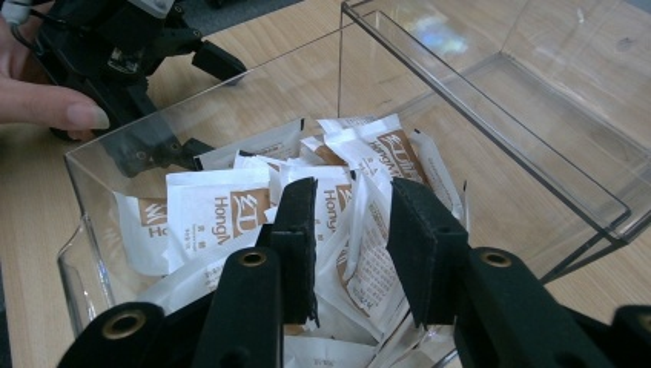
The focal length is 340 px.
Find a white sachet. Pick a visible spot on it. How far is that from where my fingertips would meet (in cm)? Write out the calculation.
Where the fingertips would meet: pixel (351, 203), depth ≈ 11.2 cm
White sachet: pixel (218, 200), depth ≈ 16.2 cm
Forward = object depth − fingertip depth = 16.2 − 11.2 = 5.0 cm
Right of the fingertips ≈ -6.0 cm
Down from the fingertips ≈ 0.1 cm
Straight-line distance = √(forward² + right² + down²) = √(5.0² + (-6.0)² + 0.1²) = 7.8 cm
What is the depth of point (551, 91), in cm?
28.7
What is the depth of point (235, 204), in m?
0.162
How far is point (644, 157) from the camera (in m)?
0.244
